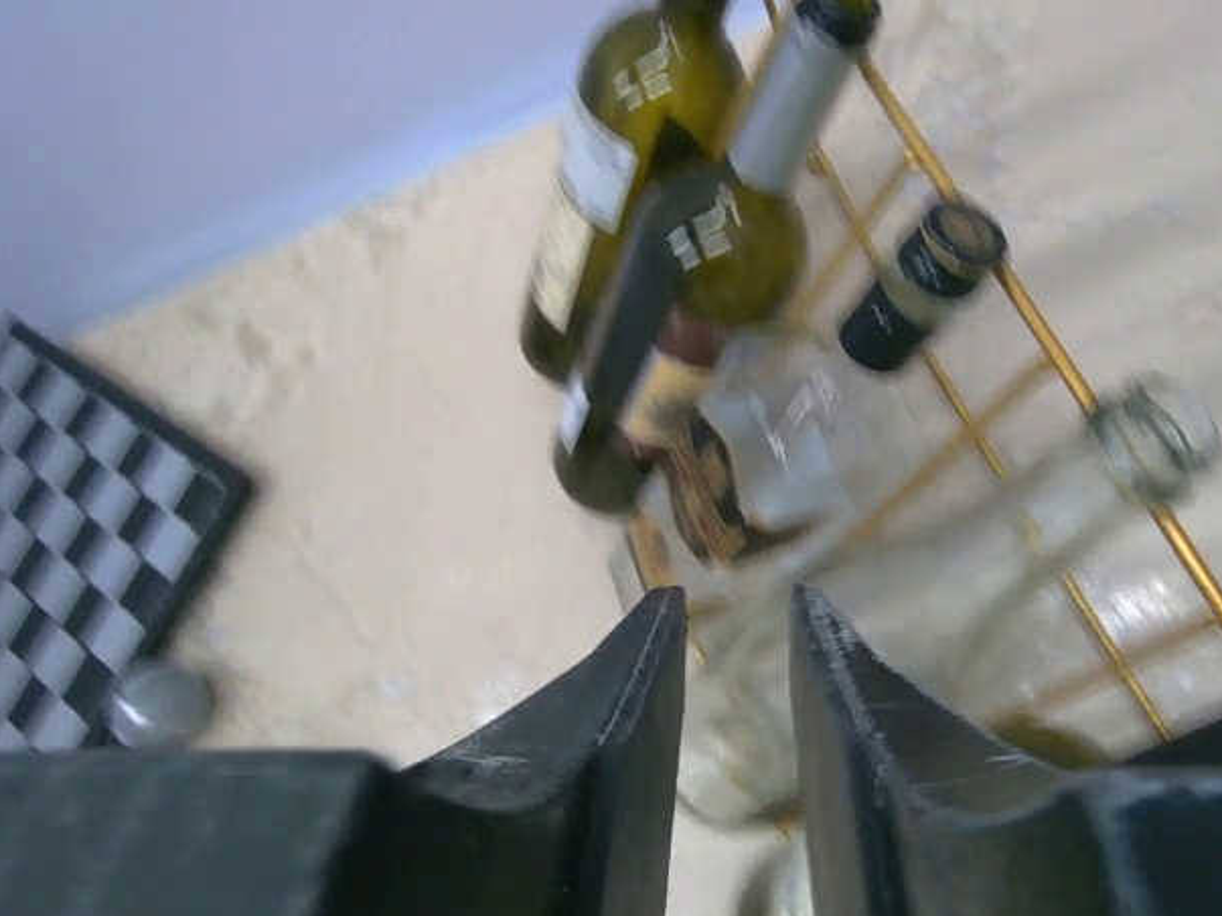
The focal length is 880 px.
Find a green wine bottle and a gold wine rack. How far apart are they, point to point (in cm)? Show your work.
Green wine bottle: at (740, 242), depth ≈ 33.9 cm
Gold wine rack: at (1152, 649), depth ≈ 41.8 cm
Offset across the image ≈ 26.0 cm
Depth offset = 41.8 − 33.9 = 7.9 cm
Distance = √(offset across the image² + depth offset²) = √(26.0² + 7.9²) = 27.2 cm
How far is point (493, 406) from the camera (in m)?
0.569
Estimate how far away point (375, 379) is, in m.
0.604
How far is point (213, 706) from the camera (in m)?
0.576
